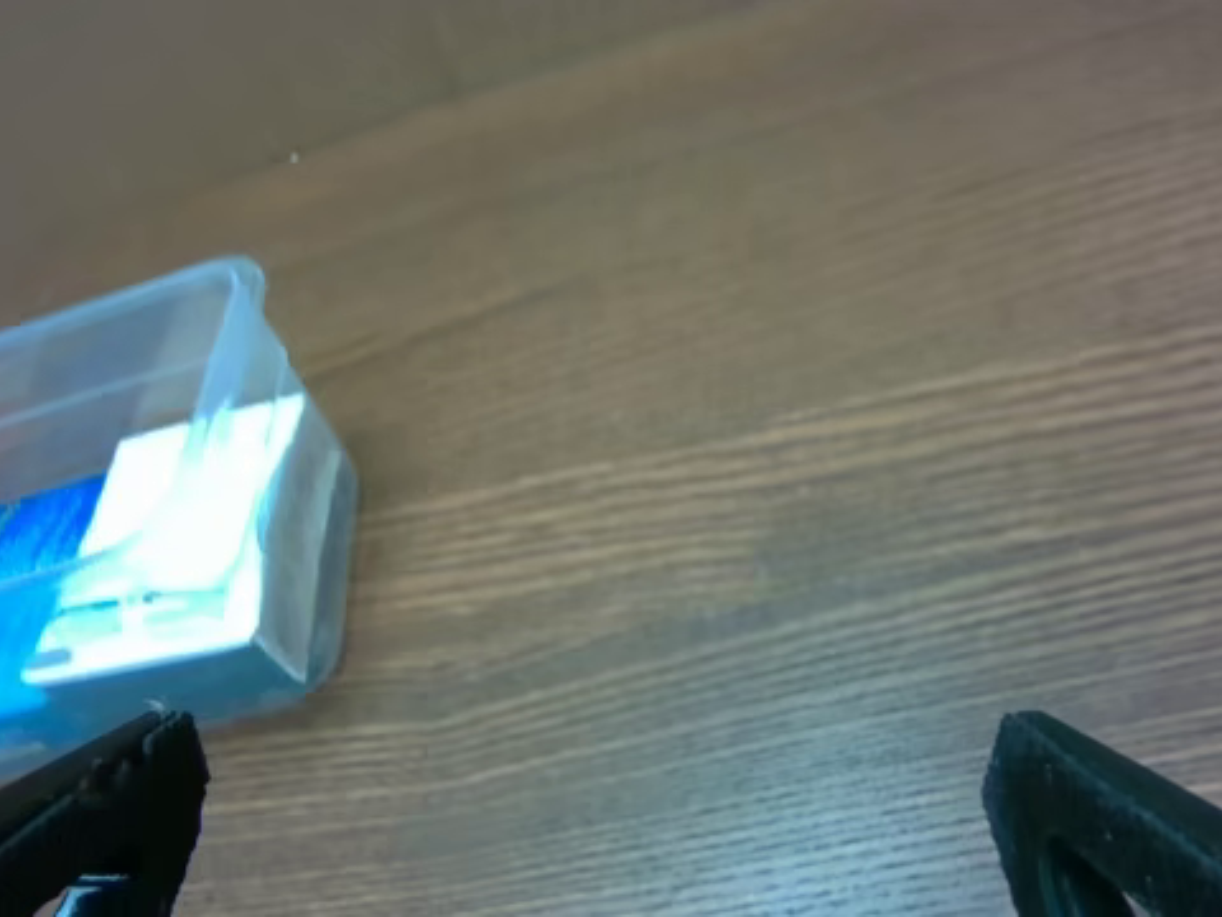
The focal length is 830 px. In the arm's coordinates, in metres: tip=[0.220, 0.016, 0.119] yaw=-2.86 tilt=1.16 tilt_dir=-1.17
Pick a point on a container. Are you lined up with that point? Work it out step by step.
Container: at (77, 480)
Going straight down, the gripper lands: below the image
Offset right in the image: about -0.257 m
Offset up in the image: about 0.187 m
Image right, in the arm's axes = (cos(yaw), sin(yaw)) = (cos(-2.86), sin(-2.86)) = (-0.961, -0.278)
Image up, in the arm's axes = (-sin(yaw), cos(yaw)) = (0.278, -0.961)
Move = offset right * image right + offset up * image up = -0.257 * (-0.961, -0.278) + 0.187 * (0.278, -0.961) = (0.299, -0.108) m
New position = tip + move = (0.220, 0.016) + (0.299, -0.108) = (0.519, -0.092) m
Distance to move = sqrt(0.299^2 + (-0.108)^2) = 0.318 m
Lined up (within 0.02 m)? 0.318 >= 0.02, so no
